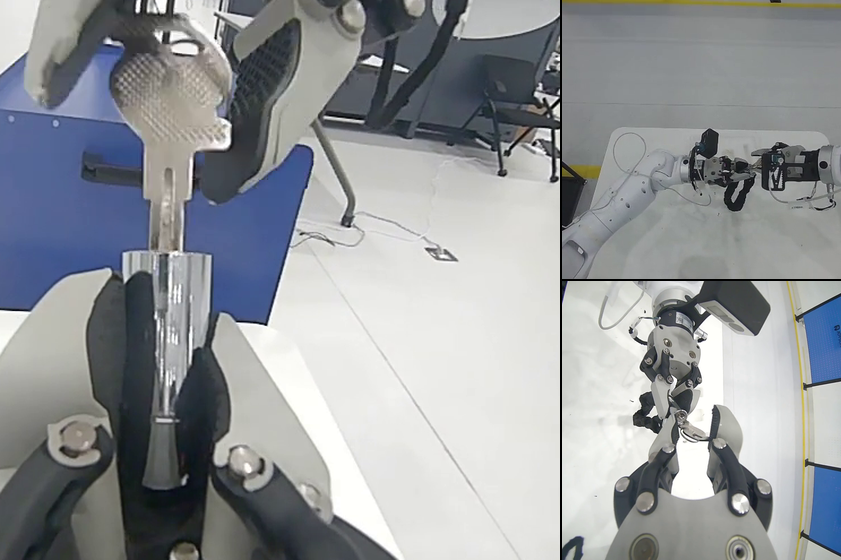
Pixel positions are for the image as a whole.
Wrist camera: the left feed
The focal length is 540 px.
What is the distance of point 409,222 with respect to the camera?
3.108 meters

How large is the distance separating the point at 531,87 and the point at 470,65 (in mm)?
492

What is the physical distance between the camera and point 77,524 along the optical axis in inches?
3.00

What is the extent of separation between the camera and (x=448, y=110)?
15.517 ft

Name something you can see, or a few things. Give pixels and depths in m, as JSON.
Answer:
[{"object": "lock", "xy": [181, 337], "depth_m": 0.108}]

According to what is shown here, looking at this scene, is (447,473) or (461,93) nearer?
(447,473)

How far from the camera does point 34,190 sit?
0.611 m

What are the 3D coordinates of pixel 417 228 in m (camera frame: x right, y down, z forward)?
(0.704, -0.265, 3.047)

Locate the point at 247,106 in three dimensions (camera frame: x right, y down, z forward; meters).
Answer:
(-0.008, -0.044, 0.143)

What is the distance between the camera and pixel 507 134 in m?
4.965

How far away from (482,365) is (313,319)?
0.598 meters

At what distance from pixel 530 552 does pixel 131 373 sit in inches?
59.69

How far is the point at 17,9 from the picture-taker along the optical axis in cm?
543.1

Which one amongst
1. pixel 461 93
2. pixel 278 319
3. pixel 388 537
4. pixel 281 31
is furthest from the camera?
pixel 461 93

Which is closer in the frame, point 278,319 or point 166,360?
point 166,360

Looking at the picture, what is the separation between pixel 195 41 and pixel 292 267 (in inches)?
86.73

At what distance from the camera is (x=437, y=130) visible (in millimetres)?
4831

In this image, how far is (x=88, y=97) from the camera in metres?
0.713
